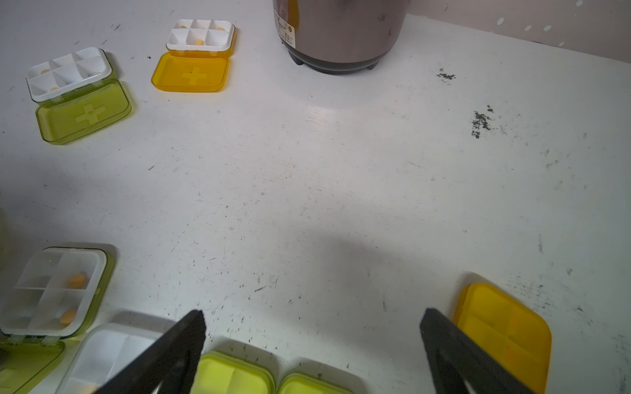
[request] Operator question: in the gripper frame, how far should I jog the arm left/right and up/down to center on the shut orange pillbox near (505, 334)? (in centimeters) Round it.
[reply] Aligning the claw with the shut orange pillbox near (505, 334) in the gripper's frame takes 16 centimeters to the right and 10 centimeters down.
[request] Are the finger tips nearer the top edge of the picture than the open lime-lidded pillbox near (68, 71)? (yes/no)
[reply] No.
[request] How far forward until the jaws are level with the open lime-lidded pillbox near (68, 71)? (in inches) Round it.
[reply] 11 inches from the fingertips.
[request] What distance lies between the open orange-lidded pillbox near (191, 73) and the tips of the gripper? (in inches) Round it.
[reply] About 14 inches straight-line.
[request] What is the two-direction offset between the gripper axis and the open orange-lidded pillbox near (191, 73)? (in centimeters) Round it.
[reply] Go 18 centimeters to the left and 9 centimeters up.
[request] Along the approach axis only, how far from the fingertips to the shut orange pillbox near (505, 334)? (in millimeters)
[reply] Approximately 59 millimeters.
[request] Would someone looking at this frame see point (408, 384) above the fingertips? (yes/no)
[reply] No.
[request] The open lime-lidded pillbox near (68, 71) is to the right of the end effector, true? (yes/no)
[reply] No.
